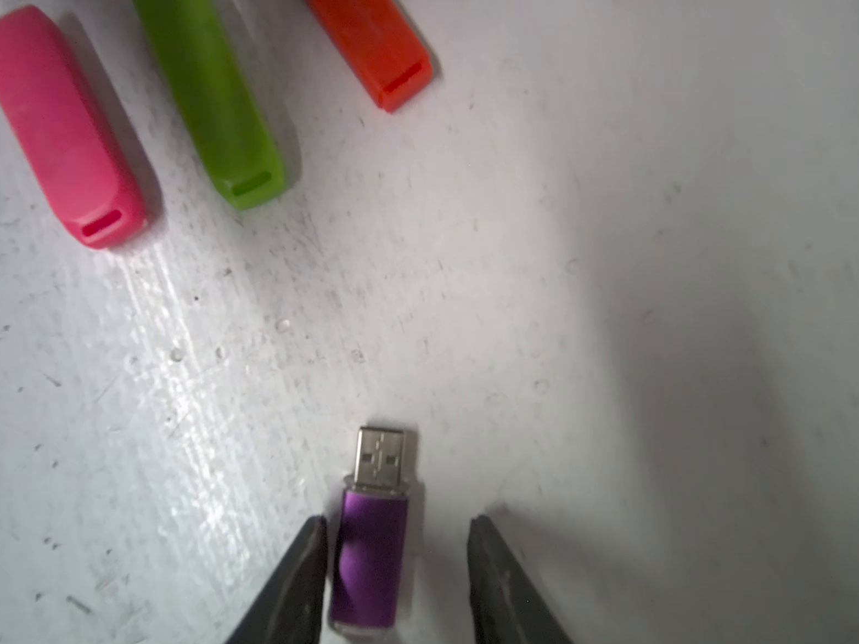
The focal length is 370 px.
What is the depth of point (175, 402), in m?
0.10
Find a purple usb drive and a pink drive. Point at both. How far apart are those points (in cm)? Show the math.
Purple usb drive: at (369, 547), depth ≈ 9.2 cm
Pink drive: at (58, 122), depth ≈ 9.1 cm
Offset across the image ≈ 12.4 cm
Depth offset = 9.2 - 9.1 = 0.1 cm
Total distance = √(offset across the image² + depth offset²) = √(12.4² + 0.1²) = 12.4 cm
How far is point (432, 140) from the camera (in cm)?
10.0
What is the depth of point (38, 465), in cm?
9.8
